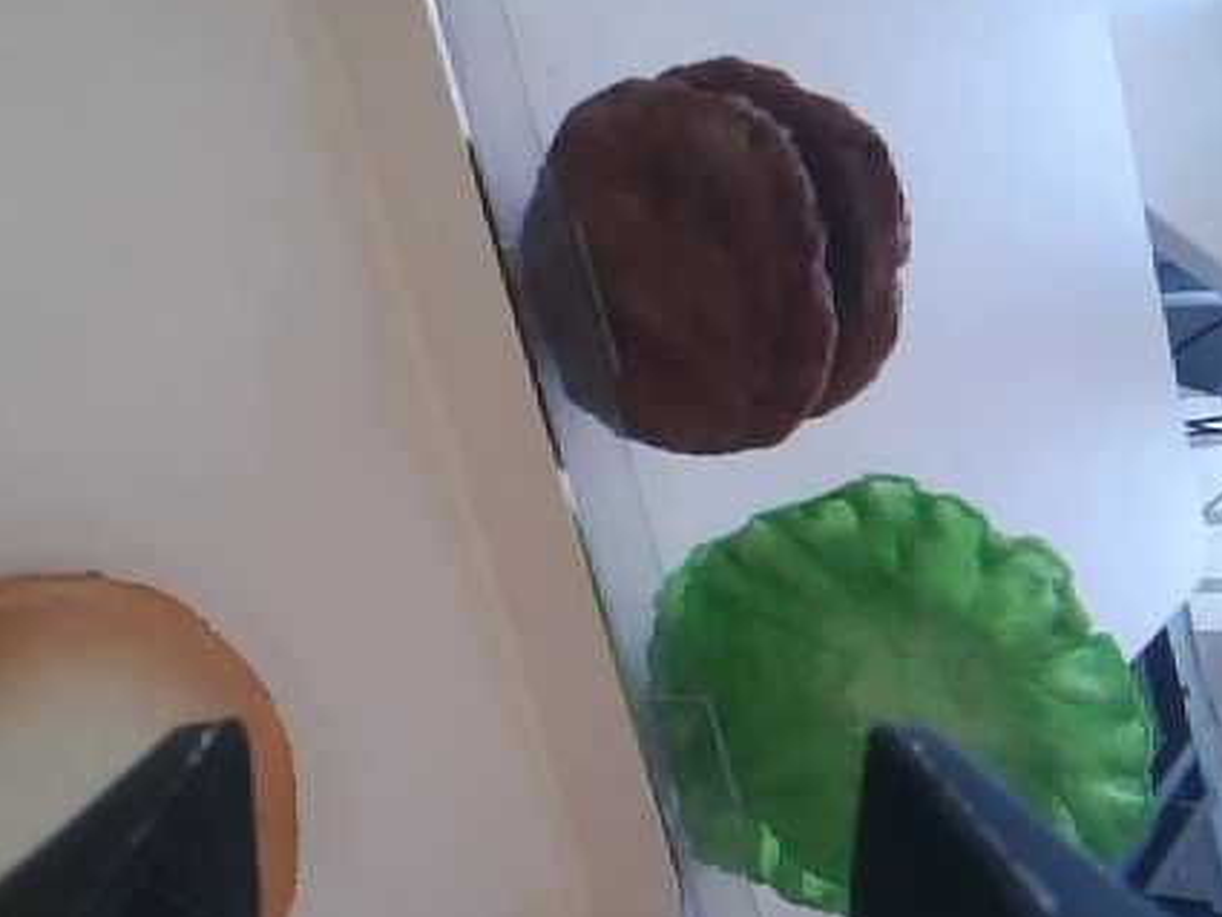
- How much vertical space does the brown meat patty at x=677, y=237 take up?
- It stands 0.092 m high.
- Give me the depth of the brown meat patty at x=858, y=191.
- That's 0.308 m.
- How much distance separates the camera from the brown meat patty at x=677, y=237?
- Depth: 0.315 m.
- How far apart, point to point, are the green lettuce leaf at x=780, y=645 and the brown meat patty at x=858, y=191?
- I'd say 0.120 m.
